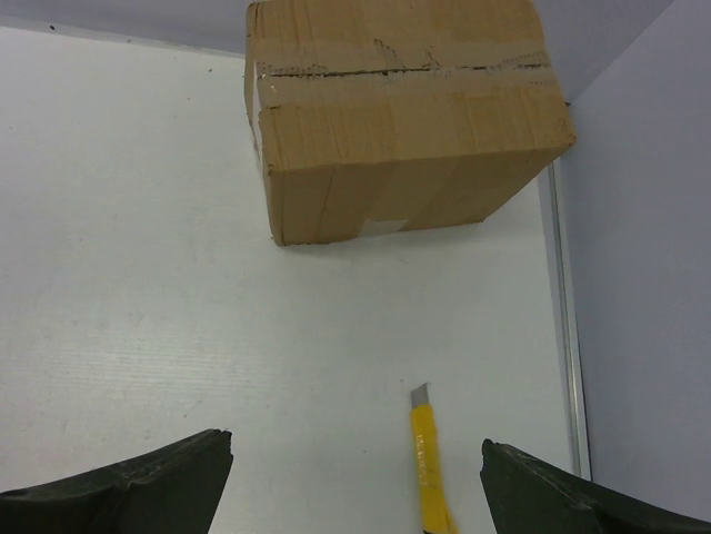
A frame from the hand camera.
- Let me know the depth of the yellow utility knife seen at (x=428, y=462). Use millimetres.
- 416 millimetres
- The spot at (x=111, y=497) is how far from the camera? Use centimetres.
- 7.6 centimetres
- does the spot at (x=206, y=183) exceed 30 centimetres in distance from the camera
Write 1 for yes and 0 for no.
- 1
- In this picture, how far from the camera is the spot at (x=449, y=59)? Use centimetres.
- 31.8 centimetres
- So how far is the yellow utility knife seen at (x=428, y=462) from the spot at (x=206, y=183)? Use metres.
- 0.356 metres
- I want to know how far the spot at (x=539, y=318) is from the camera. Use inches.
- 18.6 inches
